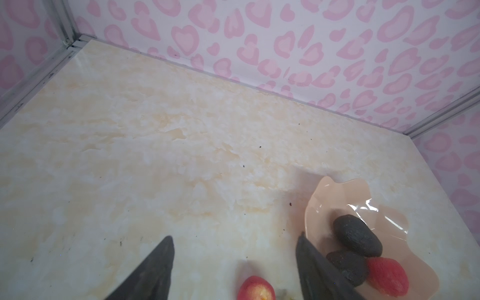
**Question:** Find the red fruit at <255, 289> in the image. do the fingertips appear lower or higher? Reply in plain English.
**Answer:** In the image, the fingertips appear higher than the red fruit at <255, 289>.

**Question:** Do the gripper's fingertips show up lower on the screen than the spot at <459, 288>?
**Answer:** No.

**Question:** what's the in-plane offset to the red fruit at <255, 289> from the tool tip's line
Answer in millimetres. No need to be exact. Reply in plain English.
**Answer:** Adjust 30 millimeters to the right and 168 millimeters down.

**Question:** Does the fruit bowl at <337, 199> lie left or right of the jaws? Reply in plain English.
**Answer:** Should be right.

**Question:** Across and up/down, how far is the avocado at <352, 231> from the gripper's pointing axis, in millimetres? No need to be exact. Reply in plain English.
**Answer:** The in-plane displacement from the gripper axis to the avocado at <352, 231> amounts to 215 millimeters to the right and 172 millimeters down.

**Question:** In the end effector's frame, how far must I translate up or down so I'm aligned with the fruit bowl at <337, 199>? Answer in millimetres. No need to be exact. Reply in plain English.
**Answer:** The up/down offset of the fruit bowl at <337, 199> from the tool axis, in the end effector's frame, is 161 millimeters down.

